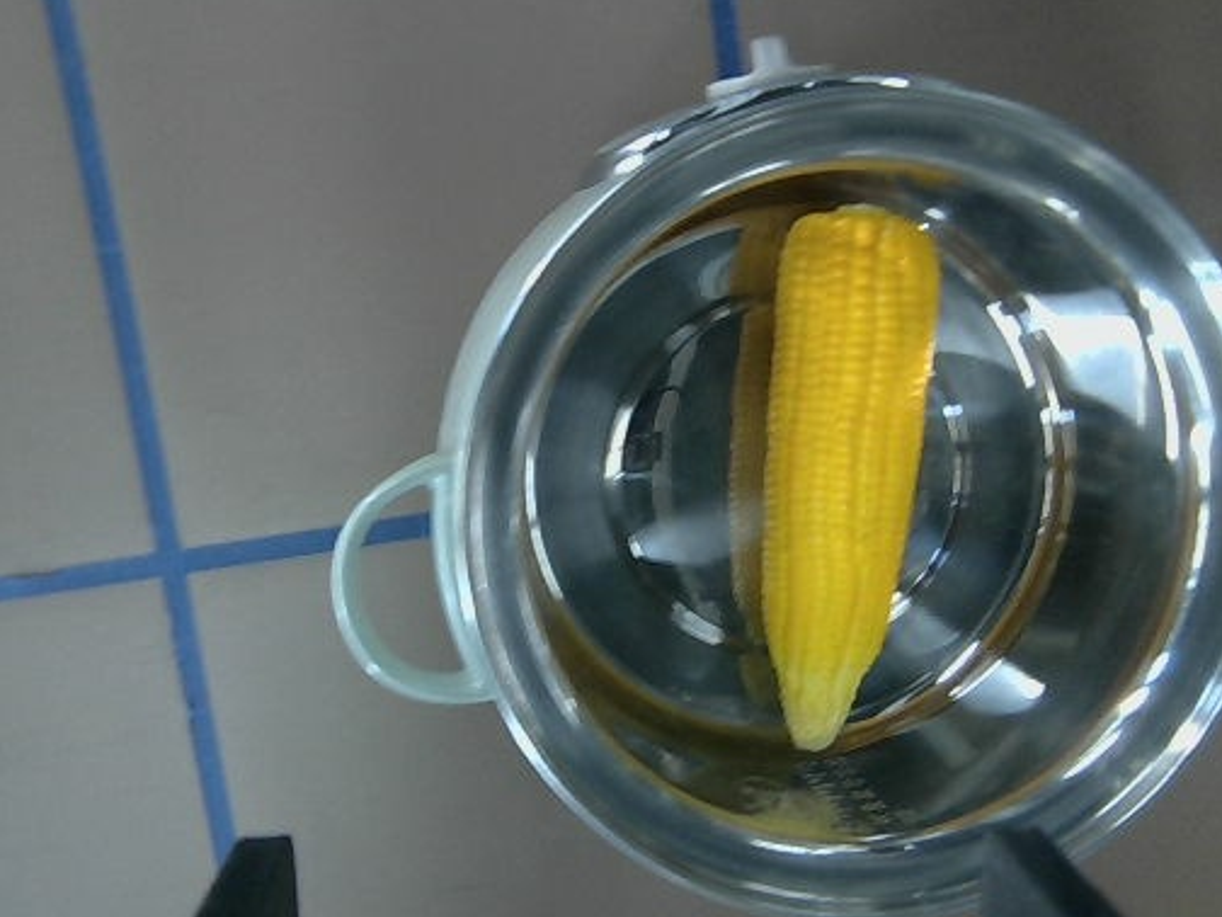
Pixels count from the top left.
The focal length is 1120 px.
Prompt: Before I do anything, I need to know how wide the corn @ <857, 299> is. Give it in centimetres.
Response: 4.8 centimetres

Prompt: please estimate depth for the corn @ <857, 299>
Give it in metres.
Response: 0.345 metres

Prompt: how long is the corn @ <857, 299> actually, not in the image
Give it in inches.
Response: 7.1 inches

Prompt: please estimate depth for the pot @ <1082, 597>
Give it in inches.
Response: 14.9 inches

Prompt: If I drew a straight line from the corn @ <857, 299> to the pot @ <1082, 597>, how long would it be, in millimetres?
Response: 132 millimetres

